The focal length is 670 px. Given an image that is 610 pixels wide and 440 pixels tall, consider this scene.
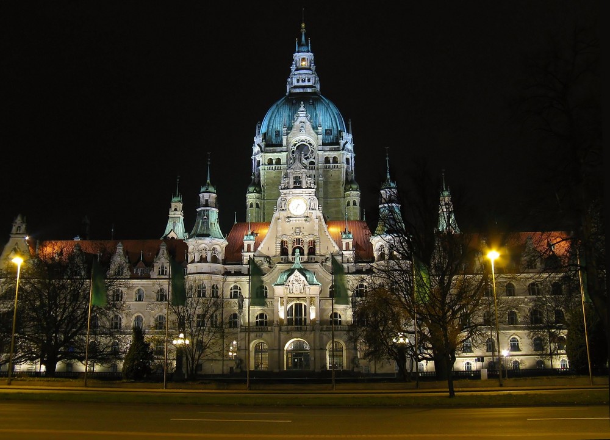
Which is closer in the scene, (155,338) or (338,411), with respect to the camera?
(338,411)

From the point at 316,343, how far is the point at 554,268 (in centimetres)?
4400

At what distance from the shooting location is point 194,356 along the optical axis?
62.7 m

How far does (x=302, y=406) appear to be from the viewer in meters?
27.0

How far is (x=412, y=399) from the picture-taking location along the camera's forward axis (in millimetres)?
28125

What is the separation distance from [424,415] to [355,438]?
6383 mm

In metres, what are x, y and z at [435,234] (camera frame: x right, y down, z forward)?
(9.10, 1.02, 46.53)

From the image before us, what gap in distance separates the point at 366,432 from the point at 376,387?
23579mm

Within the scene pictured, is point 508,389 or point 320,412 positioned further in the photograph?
point 508,389

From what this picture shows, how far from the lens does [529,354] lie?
74125 mm

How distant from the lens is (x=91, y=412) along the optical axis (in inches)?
937

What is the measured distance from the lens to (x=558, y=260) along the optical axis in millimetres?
36375

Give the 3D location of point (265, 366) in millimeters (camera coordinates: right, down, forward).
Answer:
(-4418, 16438, 74750)

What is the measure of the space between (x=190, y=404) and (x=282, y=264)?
49.7 meters

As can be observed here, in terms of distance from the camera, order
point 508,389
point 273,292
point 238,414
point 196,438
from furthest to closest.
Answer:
1. point 273,292
2. point 508,389
3. point 238,414
4. point 196,438

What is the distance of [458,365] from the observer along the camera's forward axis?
75.0 metres

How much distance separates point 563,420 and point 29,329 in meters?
55.2

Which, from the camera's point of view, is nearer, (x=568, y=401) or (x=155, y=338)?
(x=568, y=401)

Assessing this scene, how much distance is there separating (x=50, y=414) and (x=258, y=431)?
28.6ft

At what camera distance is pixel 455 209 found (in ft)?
142

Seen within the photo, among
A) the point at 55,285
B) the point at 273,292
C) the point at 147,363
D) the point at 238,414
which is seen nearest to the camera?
the point at 238,414

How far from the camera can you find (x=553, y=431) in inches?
724

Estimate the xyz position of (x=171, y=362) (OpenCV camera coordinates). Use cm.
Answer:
(-1478, 1569, 7350)
